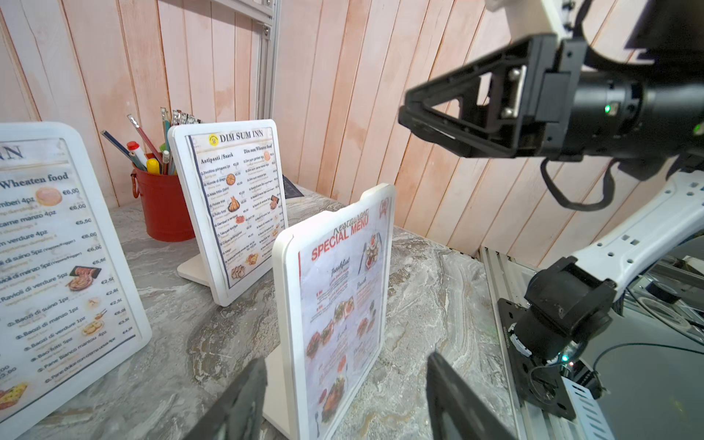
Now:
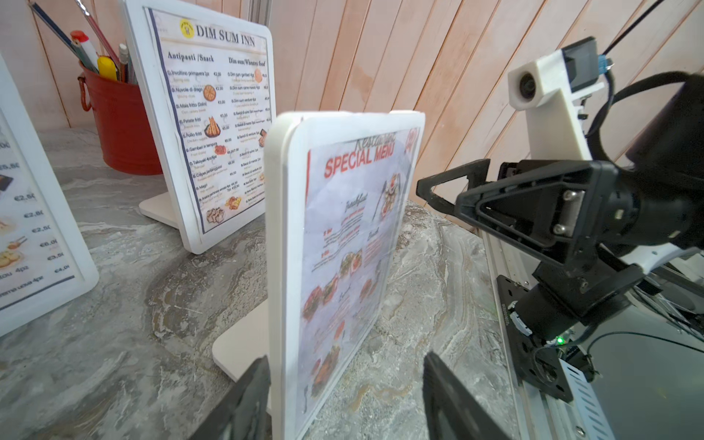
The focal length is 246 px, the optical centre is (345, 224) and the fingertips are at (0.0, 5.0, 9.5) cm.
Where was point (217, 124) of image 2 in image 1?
[237, 200]
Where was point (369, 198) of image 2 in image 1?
[352, 260]
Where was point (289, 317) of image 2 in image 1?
[298, 358]
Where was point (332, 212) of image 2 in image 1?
[321, 279]
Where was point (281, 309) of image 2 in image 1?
[290, 353]
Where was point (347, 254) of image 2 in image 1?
[339, 303]
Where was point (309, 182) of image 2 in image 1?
[301, 268]
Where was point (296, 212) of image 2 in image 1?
[297, 288]
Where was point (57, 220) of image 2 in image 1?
[126, 294]
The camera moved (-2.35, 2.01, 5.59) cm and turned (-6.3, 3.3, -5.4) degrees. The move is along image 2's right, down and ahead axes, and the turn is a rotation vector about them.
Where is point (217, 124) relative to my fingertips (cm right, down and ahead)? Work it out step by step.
Same point in image 1: (237, 200)
Lens distortion: small, but non-square pixels can throw off triangulation
Estimated depth ≈ 26.5 cm
Right of the camera ≈ -13.8 cm
Down from the camera ≈ -10.2 cm
Offset = (right, down, depth) − fingertips = (-13.8, -10.2, 26.5) − (0.0, 5.0, 9.5) = (-13.8, -15.2, 17.0) cm
Between the fingers? no
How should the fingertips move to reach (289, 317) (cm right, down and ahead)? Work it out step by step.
Same point in image 1: (298, 358)
Lens distortion: small, but non-square pixels can throw off triangulation
Estimated depth ≈ 11.1 cm
Right of the camera ≈ -2.5 cm
Down from the camera ≈ 3.9 cm
Offset = (right, down, depth) − fingertips = (-2.5, 3.9, 11.1) − (0.0, 5.0, 9.5) = (-2.5, -1.1, 1.6) cm
Between the fingers? no
